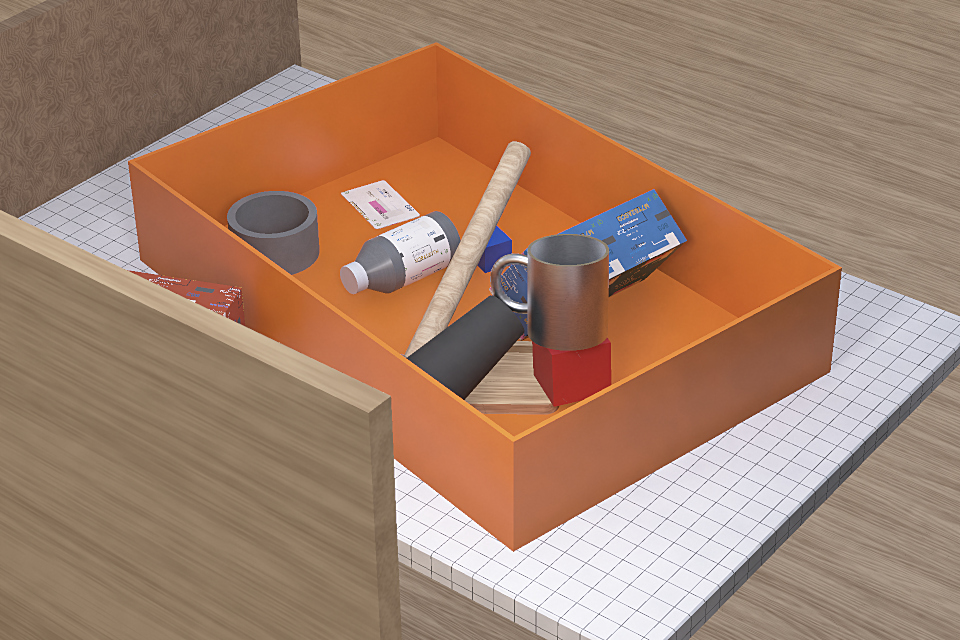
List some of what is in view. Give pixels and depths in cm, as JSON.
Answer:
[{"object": "mug", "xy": [562, 290], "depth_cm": 180.5}, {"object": "bottle", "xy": [403, 255], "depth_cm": 202.1}]

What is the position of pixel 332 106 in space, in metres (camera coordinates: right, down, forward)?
(-0.159, -0.231, 2.184)

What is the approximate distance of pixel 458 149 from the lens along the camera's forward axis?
228.7 cm

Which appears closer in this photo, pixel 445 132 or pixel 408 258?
pixel 408 258

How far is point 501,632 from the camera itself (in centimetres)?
298.3

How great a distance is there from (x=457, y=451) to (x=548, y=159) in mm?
515

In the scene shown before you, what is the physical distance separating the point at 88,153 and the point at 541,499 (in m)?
0.781

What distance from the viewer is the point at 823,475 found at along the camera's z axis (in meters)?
1.810

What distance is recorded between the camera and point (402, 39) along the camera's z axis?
455.4 cm

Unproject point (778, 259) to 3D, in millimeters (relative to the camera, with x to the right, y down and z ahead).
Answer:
(285, -58, 1928)

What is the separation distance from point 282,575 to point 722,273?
83.1 cm

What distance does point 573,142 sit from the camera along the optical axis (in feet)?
6.932

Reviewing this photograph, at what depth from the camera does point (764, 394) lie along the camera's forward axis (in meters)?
1.879

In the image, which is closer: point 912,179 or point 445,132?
point 445,132

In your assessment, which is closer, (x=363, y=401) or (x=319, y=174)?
(x=363, y=401)

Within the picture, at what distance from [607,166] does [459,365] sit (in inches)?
14.45

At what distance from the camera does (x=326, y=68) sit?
4444mm

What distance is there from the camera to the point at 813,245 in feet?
12.588
